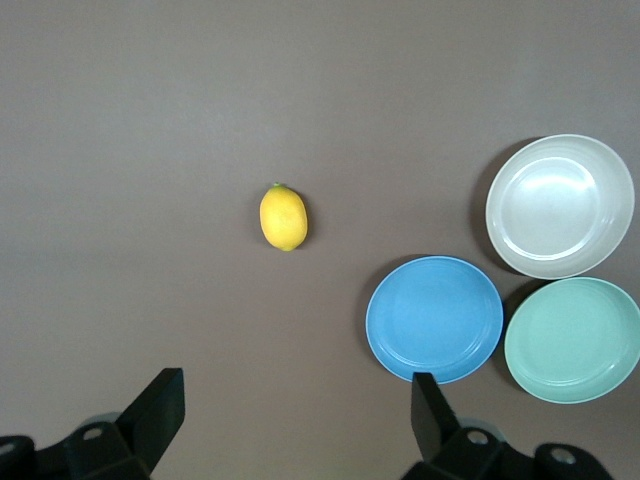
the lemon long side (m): 0.086
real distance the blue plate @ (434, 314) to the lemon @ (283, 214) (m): 0.271
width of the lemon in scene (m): 0.061
